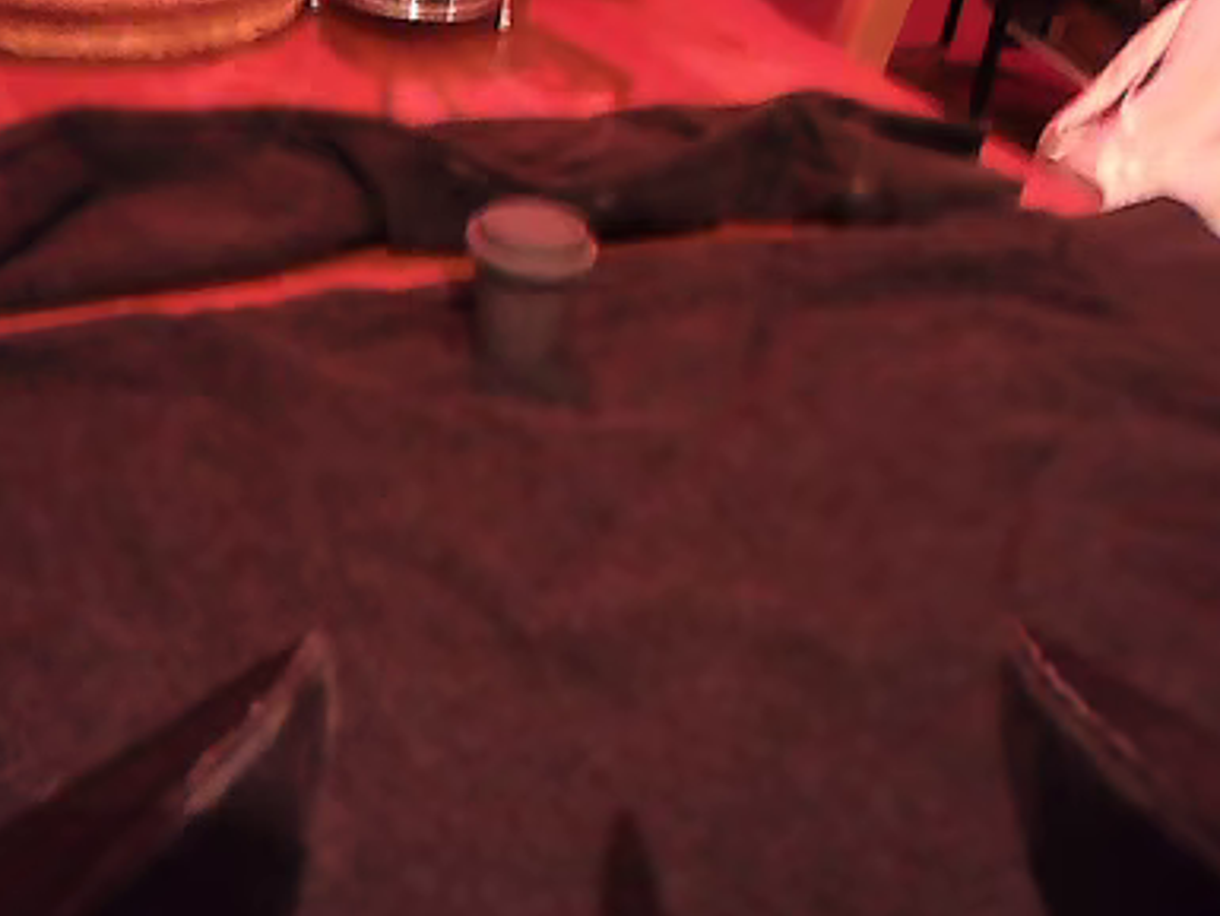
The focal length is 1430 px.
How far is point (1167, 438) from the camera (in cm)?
40.1
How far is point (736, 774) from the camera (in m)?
0.28
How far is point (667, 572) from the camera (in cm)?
32.9
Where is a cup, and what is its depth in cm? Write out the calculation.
Location: (530, 242)
Edges: (489, 362), (546, 201)
Apparent size = √((546 − 489)² + (362 − 201)²) = 171 px
Physical size ≈ 4.8 cm
Distance = focal length × physical size ÷ apparent size = 1430 × 4.8 ÷ 171 = 40.1 cm
